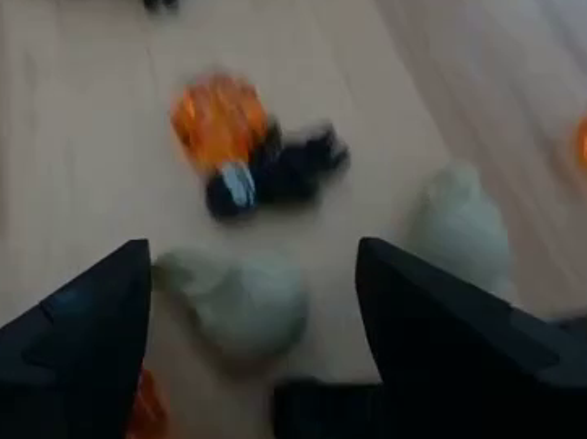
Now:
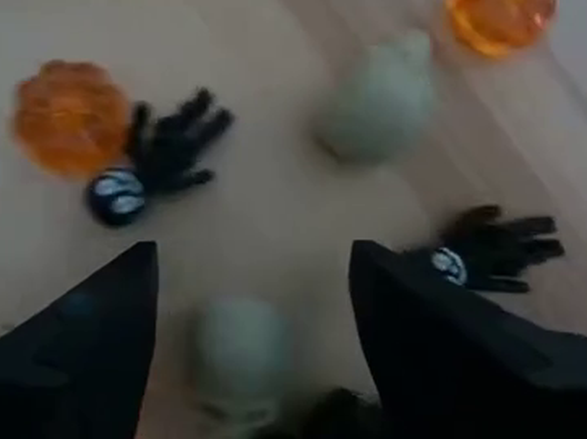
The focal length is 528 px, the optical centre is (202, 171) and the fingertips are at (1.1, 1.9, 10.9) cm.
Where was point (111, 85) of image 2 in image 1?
[254, 95]
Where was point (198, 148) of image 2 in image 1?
[313, 171]
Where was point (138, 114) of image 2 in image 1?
[270, 131]
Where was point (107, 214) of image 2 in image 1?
[220, 205]
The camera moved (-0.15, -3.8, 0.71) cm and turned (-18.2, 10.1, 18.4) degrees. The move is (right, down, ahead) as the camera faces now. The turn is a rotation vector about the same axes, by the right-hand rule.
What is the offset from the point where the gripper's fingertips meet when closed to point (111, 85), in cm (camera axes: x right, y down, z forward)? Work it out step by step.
In image 1: (254, 95)
Lens distortion: small
Corrected for the turn = (254, 95) rotated by (18.2, -10.1, -18.4) degrees = (103, -88)
Shift in y = -88 - 85 = -173 px
Pixels from centre = -88 - 171 = -259 px
Depth = (focal length * move down - pixels from centre * move ahead) / shift = (528 * (-3.8) - (-259) * 0.71) / (-173) = (-2006.4 - (-183.89)) / (-173) = -1822.51 / (-173) = 10.5 cm
Right of the camera = (x - centre x) * depth / focal length = (111 - 202) * 10.5 / 528 = -1.8 cm
Down from the camera = (y - centre y) * depth / focal length = (85 - 171) * 10.5 / 528 = -1.7 cm
Offset = (right, down, depth) - fingertips = (-1.8, -1.7, 10.5) - (1.1, 1.9, 10.9) = (-2.9, -3.6, -0.4) cm
If I closed now, would that point be between the fingertips? no
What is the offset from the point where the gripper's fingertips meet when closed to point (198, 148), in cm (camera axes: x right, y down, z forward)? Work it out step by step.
In image 1: (313, 171)
Lens distortion: small
Corrected for the turn = (313, 171) rotated by (18.2, -10.1, -18.4) degrees = (189, -20)
Shift in y = -20 - 148 = -168 px
Pixels from centre = -20 - 171 = -191 px
Depth = (focal length * move down - pixels from centre * move ahead) / shift = (528 * (-3.8) - (-191) * 0.71) / (-168) = (-2006.4 - (-135.61)) / (-168) = -1870.79 / (-168) = 11.1 cm
Right of the camera = (x - centre x) * depth / focal length = (198 - 202) * 11.1 / 528 = -0.1 cm
Down from the camera = (y - centre y) * depth / focal length = (148 - 171) * 11.1 / 528 = -0.5 cm
Offset = (right, down, depth) - fingertips = (-0.1, -0.5, 11.1) - (1.1, 1.9, 10.9) = (-1.2, -2.4, 0.2) cm
If I closed now, would that point be between the fingertips? no
